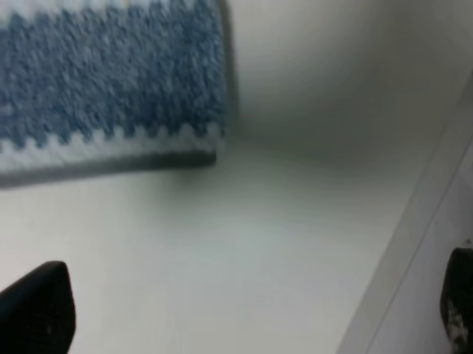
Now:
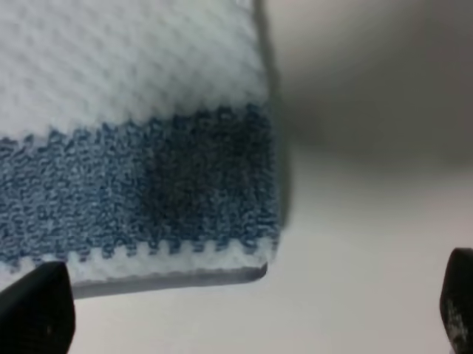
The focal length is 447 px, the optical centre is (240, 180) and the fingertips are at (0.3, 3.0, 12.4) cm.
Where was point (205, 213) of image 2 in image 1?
[158, 101]
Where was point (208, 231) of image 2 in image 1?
[161, 118]
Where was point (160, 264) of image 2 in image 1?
[115, 149]
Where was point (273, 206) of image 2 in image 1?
[221, 94]
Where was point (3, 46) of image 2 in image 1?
out of view
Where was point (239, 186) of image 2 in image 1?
[189, 73]
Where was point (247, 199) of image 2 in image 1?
[197, 85]
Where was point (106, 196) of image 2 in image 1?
[63, 81]
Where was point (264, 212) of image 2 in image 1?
[213, 99]
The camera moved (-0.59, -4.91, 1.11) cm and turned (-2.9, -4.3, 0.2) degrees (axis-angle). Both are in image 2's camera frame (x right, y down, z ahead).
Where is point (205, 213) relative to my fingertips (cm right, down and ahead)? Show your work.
In image 1: (158, 101)
Lens distortion: small
Without the rotation = (158, 101) rotated by (2.9, 4.3, -0.2) degrees = (191, 79)
Shift in y = 79 - 213 = -134 px
Pixels from centre = 79 - 180 = -101 px
Depth = (focal length · move down - pixels from centre · move ahead) / shift = (447 · (-4.91) - (-101) · 1.11) / (-134) = (-2194.77 - (-112.11)) / (-134) = -2082.66 / (-134) = 15.5 cm
Right of the camera = (x - centre x) · depth / focal length = (205 - 240) · 15.5 / 447 = -1.2 cm
Down from the camera = (y - centre y) · depth / focal length = (213 - 180) · 15.5 / 447 = 1.1 cm
From the fingertips = (right, down, depth) - fingertips = (-1.2, 1.1, 15.5) - (0.3, 3.0, 12.4) = (-1.5, -1.9, 3.1) cm
Between the fingers? no
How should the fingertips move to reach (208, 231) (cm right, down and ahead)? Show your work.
In image 1: (161, 118)
Lens distortion: small
Without the rotation = (161, 118) rotated by (2.9, 4.3, -0.2) degrees = (194, 96)
Shift in y = 96 - 231 = -135 px
Pixels from centre = 96 - 180 = -84 px
Depth = (focal length · move down - pixels from centre · move ahead) / shift = (447 · (-4.91) - (-84) · 1.11) / (-135) = (-2194.77 - (-93.24)) / (-135) = -2101.53 / (-135) = 15.6 cm
Right of the camera = (x - centre x) · depth / focal length = (208 - 240) · 15.6 / 447 = -1.1 cm
Down from the camera = (y - centre y) · depth / focal length = (231 - 180) · 15.6 / 447 = 1.8 cm
From the fingertips = (right, down, depth) - fingertips = (-1.1, 1.8, 15.6) - (0.3, 3.0, 12.4) = (-1.4, -1.2, 3.2) cm
Between the fingers? no
